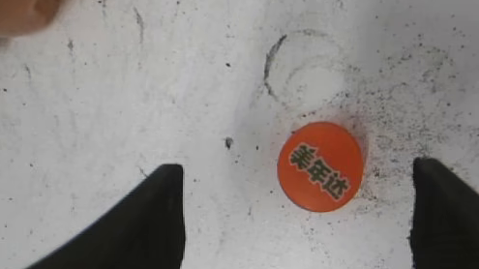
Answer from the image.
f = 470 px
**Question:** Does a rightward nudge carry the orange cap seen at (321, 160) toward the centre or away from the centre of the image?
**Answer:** away from the centre

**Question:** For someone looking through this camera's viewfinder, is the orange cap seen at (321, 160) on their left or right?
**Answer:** right

